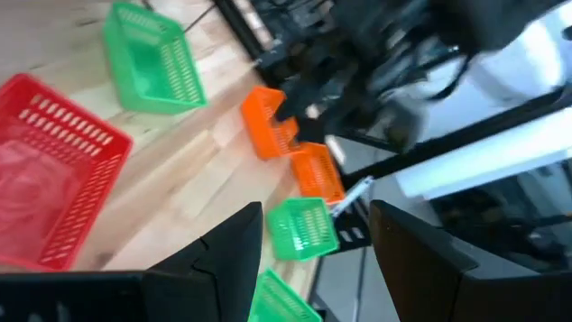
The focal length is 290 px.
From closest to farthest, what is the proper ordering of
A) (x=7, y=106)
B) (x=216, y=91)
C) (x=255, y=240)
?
(x=255, y=240), (x=7, y=106), (x=216, y=91)

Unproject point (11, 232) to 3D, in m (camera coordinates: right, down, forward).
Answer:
(-0.246, 0.064, 0.261)

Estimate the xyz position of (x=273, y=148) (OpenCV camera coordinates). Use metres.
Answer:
(-0.025, -0.026, 0.598)

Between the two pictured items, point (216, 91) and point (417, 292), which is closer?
point (417, 292)

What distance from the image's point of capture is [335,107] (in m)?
0.289

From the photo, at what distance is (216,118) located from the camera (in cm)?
54.5

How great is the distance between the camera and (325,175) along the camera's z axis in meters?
0.755

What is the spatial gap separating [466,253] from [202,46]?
62.6 cm

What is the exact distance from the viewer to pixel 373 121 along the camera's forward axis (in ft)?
0.928

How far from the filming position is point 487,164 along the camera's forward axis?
4.130 meters

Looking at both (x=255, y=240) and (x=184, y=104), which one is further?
(x=184, y=104)

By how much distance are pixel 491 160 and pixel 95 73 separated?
4882 mm

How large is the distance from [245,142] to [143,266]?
0.309 metres

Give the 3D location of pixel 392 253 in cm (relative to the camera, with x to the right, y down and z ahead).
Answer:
(3.1, 2.7, 8.5)

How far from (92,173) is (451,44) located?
387 mm

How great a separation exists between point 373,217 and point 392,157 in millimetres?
723

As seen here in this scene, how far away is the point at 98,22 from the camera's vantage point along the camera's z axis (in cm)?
41.8

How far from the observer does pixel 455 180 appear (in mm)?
4386

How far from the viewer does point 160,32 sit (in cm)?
46.6

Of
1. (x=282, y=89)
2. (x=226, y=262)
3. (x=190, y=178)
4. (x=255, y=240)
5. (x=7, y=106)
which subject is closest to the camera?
(x=226, y=262)

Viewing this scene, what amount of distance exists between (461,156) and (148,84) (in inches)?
187.53

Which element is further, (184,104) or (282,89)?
(282,89)

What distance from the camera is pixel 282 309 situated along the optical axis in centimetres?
47.8
